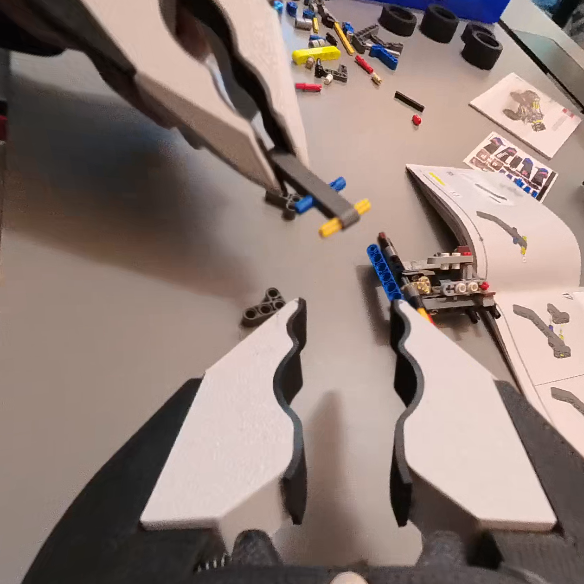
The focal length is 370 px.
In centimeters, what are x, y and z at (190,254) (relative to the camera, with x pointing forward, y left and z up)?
(21.9, 5.2, 1.8)

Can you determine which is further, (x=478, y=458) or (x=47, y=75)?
(x=47, y=75)

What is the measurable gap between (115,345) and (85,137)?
0.144 meters

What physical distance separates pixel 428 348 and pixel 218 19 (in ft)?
0.509

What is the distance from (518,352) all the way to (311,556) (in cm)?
16.5

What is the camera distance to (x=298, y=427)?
0.252ft

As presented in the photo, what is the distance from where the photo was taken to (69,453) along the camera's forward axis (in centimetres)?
15.1

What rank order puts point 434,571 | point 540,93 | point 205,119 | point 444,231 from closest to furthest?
point 434,571
point 205,119
point 444,231
point 540,93

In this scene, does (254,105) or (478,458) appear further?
(254,105)

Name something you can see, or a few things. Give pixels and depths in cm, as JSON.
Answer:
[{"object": "small booklet", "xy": [525, 112], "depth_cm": 41.3}, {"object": "open manual", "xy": [544, 334], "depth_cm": 21.9}, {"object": "sticker sheet", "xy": [510, 168], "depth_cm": 34.2}, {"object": "part-built assembly", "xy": [428, 281], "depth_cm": 21.5}]

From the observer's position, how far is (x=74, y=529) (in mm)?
63

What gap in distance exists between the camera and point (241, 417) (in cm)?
8.1

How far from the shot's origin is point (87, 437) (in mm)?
155

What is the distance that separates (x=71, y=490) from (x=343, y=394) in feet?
0.377

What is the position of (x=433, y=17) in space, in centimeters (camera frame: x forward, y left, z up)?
(46.5, -17.3, 32.1)

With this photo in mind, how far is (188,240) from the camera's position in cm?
22.4

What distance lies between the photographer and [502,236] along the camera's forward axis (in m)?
0.244

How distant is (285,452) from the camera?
7.1cm
